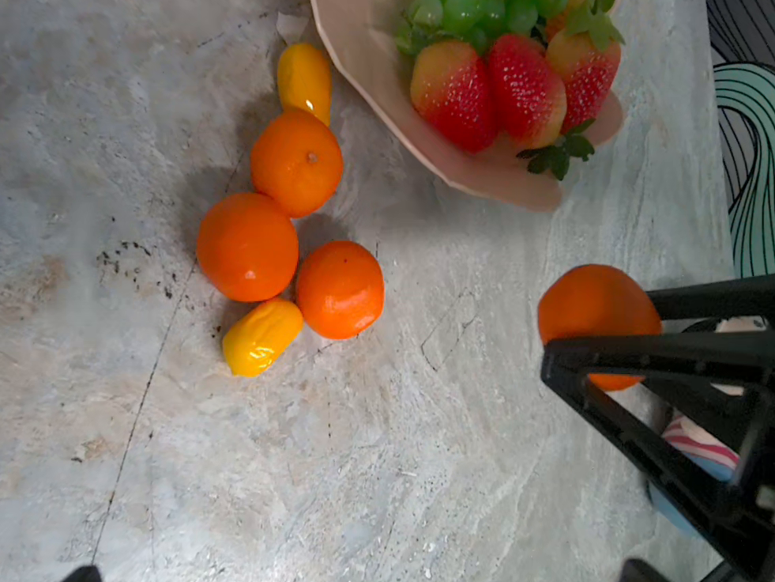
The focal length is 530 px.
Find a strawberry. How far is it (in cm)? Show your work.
Position in the image: (450, 89)
Edge pixels: (414, 107), (489, 89)
Span in the image = √((489 - 414)² + (107 - 89)²) = 77 px
Physical span ≈ 4.0 cm
Depth = focal length × physical span / span in the image = 530 × 4.0 / 77 = 27.5 cm
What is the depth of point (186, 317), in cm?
22.6
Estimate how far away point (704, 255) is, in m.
0.55
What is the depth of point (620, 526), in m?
0.41
